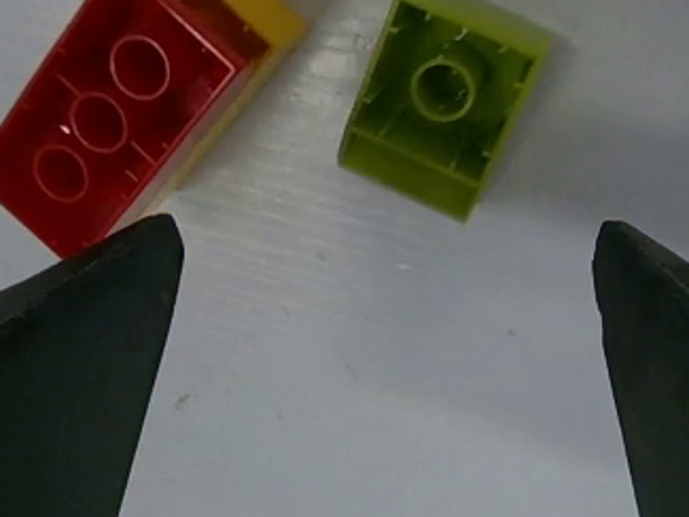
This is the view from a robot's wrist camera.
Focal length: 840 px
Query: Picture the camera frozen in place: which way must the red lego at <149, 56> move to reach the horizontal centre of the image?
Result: Right.
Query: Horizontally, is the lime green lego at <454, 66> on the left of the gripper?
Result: No.
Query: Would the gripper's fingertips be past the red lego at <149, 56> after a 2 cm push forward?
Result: No.
